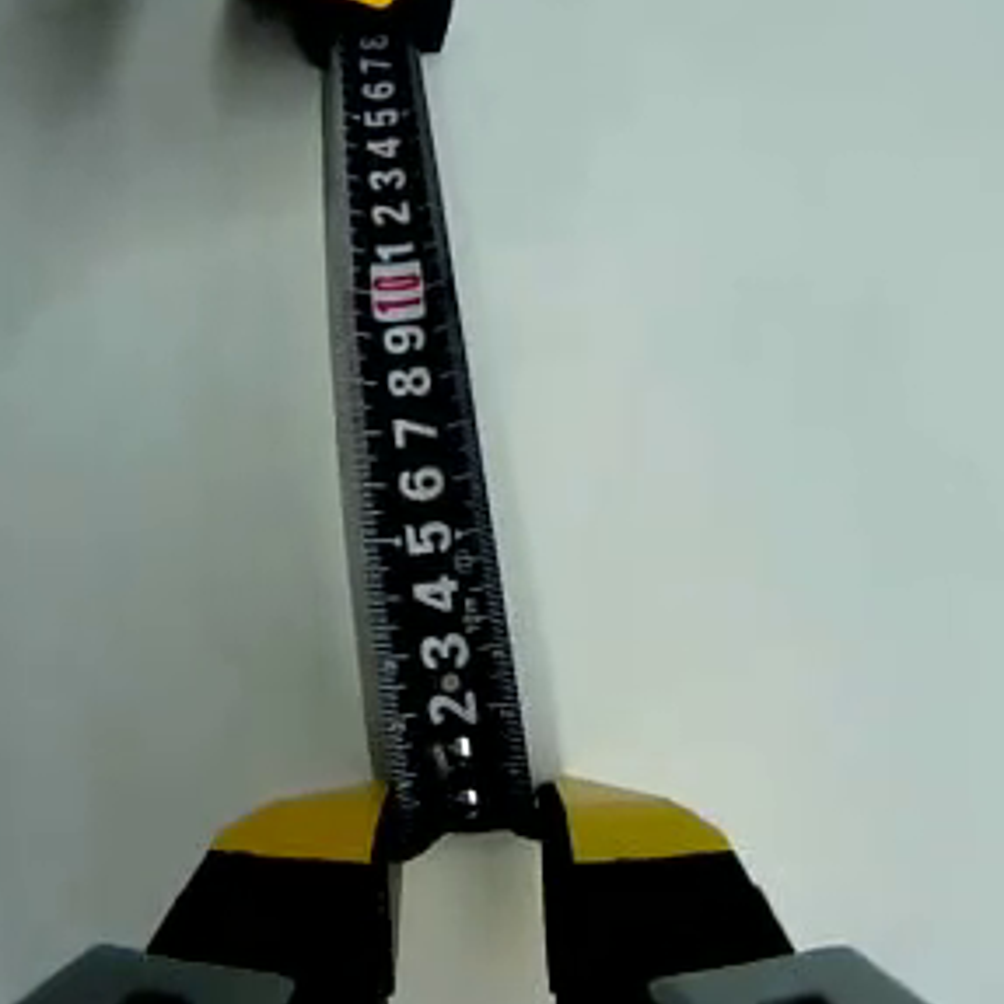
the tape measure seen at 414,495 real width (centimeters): 2.3
